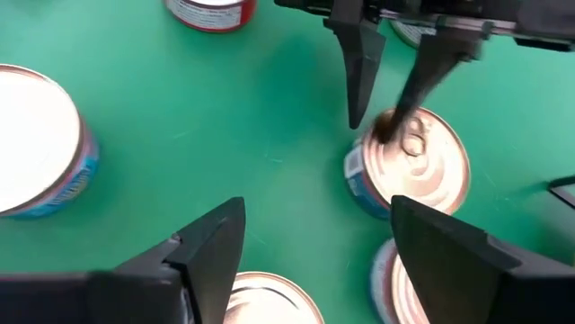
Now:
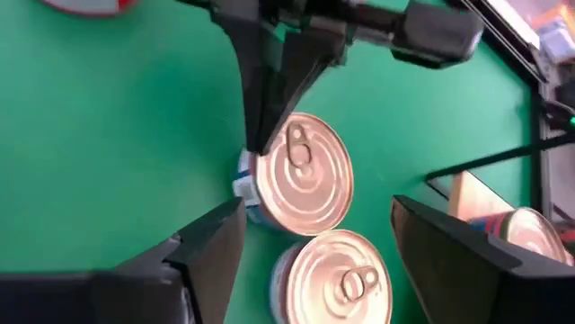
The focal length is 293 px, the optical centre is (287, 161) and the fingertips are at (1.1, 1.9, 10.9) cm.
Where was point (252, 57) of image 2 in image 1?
[354, 52]
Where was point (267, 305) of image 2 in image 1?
[367, 292]
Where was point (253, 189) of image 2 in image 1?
[362, 173]
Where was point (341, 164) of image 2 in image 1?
[455, 158]
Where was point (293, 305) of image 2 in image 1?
[398, 293]
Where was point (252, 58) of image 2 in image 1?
[354, 53]
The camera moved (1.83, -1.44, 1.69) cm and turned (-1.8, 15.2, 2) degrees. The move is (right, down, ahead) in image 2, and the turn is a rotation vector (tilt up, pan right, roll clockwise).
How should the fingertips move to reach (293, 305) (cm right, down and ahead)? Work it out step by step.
Match in image 1: (398, 293)
Lens distortion: small
With the camera's turn undone = (398, 293) rotated by (1.8, -15.2, -2) degrees = (319, 272)
Shift in y = 272 - 305 = -33 px
Pixels from centre = 272 - 161 = 111 px
Depth = (focal length × move down - pixels from centre × move ahead) / shift = (293 × (-1.44) - 111 × 1.69) / (-33) = (-421.92 - 187.59) / (-33) = -609.51 / (-33) = 18.5 cm
Right of the camera = (x - centre x) × depth / focal length = (293 - 287) × 18.5 / 293 = 0.4 cm
Down from the camera = (y - centre y) × depth / focal length = (305 - 161) × 18.5 / 293 = 9.1 cm
From the fingertips = (right, down, depth) - fingertips = (0.4, 9.1, 18.5) - (1.1, 1.9, 10.9) = (-0.7, 7.2, 7.6) cm
Between the fingers? no
